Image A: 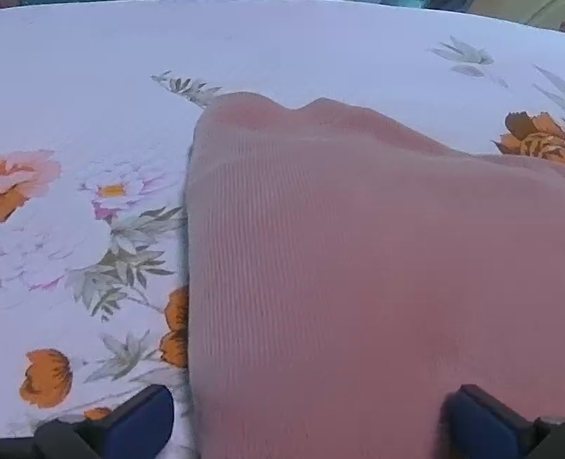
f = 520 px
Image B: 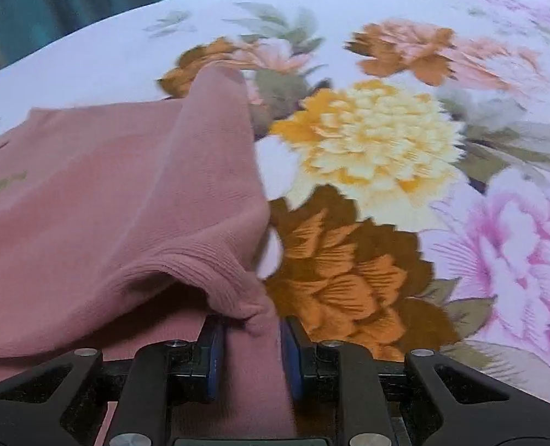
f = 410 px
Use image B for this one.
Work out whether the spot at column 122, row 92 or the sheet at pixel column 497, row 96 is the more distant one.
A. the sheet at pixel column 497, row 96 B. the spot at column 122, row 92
B

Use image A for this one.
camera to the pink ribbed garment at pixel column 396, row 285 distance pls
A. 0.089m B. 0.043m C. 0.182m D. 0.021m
C

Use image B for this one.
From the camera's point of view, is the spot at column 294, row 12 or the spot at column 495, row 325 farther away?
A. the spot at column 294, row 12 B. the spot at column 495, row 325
A

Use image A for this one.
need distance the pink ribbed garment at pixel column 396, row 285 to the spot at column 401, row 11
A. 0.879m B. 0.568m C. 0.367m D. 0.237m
C

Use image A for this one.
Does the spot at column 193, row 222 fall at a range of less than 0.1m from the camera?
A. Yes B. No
B

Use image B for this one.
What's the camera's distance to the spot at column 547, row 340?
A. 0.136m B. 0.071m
A

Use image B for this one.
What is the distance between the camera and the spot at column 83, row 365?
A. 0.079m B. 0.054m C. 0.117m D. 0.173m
A

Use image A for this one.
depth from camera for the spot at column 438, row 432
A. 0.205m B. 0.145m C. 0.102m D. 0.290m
B

